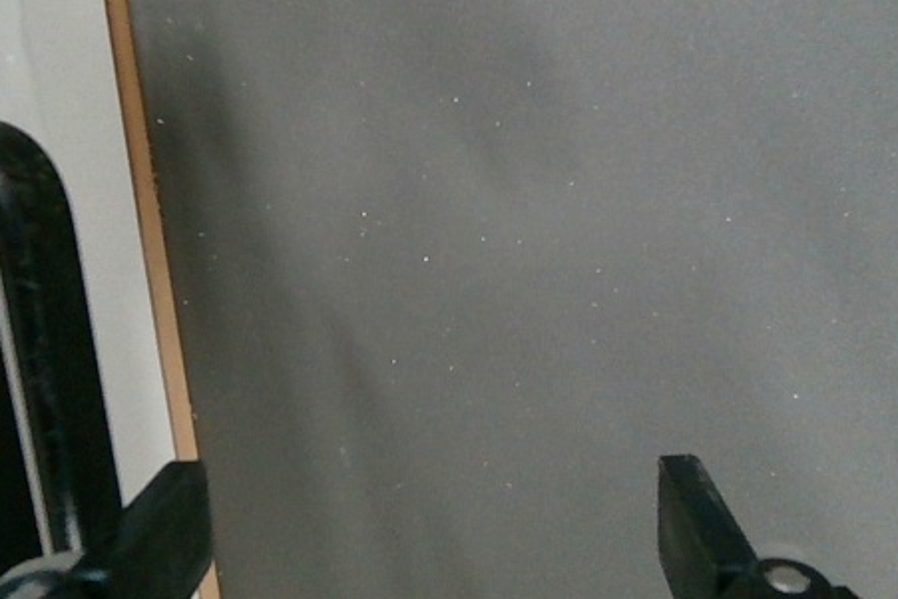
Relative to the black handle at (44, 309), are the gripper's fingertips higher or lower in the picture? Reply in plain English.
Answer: In the picture, the gripper's fingertips appear lower than the black handle at (44, 309).
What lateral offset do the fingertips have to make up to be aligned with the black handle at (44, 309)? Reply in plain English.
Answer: Compared with the fingertips, the black handle at (44, 309) sits off to the side by 6.7 cm left.
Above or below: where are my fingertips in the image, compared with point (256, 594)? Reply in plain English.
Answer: The fingertips appear above point (256, 594) in the image.
